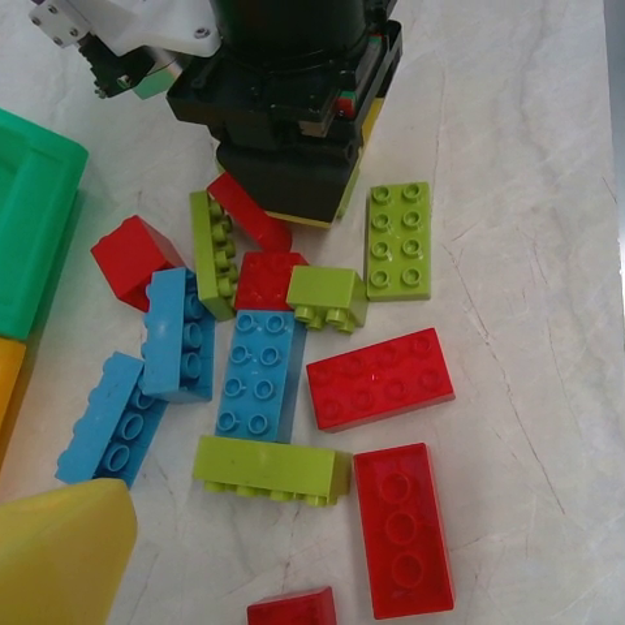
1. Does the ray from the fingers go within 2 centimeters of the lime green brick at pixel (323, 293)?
no
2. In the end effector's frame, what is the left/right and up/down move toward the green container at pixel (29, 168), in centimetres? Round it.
20 centimeters to the left, 2 centimeters up
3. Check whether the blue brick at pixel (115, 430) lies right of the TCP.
no
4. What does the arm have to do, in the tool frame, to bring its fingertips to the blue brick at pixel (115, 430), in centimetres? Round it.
13 centimeters to the left, 8 centimeters down, 12 centimeters forward
